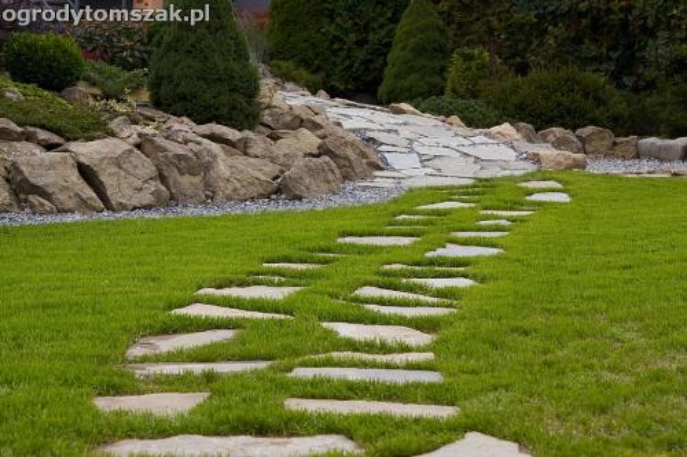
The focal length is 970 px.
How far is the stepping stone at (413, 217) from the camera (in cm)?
945.3
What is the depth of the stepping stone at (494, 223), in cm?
896.9
